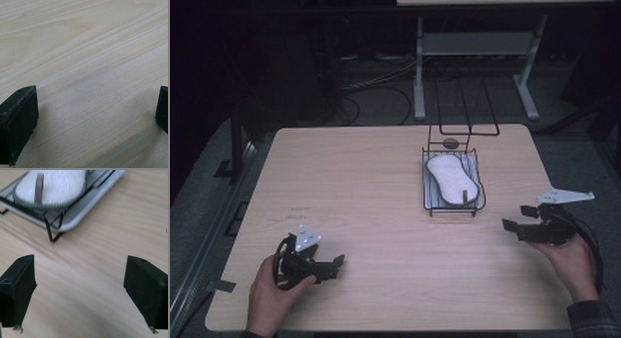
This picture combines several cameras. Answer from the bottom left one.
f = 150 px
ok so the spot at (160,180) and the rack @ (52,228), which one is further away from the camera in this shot The spot at (160,180) is deeper.
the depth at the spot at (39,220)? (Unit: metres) I'd estimate 0.174 m.
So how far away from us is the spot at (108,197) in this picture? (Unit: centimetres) The camera is 24.9 cm from the spot at (108,197).
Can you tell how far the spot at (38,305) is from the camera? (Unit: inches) Around 6.0 in.
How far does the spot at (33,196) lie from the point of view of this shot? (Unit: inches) 6.9 in, roughly.
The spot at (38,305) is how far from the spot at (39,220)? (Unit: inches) The distance is about 3.8 in.
